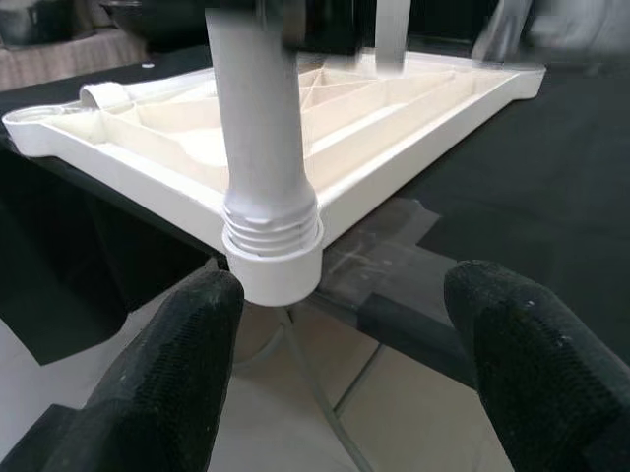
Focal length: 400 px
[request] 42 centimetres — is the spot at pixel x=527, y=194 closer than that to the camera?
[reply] yes
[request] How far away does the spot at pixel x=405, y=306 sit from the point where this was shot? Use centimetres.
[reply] 21.2 centimetres
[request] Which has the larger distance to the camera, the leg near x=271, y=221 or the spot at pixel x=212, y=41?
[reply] the leg near x=271, y=221
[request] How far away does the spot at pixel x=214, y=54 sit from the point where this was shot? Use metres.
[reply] 0.155 metres
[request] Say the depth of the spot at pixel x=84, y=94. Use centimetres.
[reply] 41.1 centimetres
